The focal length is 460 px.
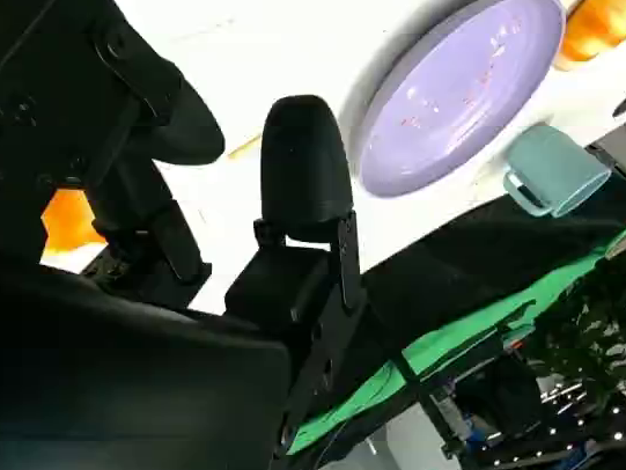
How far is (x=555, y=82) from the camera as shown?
0.482m

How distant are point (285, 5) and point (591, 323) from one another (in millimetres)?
4127

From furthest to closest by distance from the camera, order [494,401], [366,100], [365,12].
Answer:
[494,401], [366,100], [365,12]

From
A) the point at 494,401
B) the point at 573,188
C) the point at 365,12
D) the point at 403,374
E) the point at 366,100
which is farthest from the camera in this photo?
the point at 494,401

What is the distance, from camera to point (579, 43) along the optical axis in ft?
1.275

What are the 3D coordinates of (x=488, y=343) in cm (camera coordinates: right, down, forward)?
(50.4, 31.1, 130.8)

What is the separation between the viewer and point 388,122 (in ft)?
1.179

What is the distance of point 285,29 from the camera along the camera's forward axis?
24.4cm

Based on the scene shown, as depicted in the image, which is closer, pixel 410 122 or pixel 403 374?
pixel 410 122

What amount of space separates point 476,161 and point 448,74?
0.639 ft

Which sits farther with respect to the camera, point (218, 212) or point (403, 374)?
point (403, 374)

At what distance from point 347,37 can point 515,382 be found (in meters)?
3.083

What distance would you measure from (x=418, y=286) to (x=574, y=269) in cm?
40.6

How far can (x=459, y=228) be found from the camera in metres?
0.975

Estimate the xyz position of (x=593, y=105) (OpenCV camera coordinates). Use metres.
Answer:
(0.364, -0.168, 0.597)

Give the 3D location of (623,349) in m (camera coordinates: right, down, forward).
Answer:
(2.445, 0.902, 3.601)

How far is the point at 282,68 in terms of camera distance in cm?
26.5

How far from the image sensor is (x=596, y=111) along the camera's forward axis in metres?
0.627

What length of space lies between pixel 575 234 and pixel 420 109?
0.776 m

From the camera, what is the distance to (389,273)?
91.3cm

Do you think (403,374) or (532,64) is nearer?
(532,64)

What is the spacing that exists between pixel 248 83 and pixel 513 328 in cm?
130.4

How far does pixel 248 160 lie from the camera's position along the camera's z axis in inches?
12.16
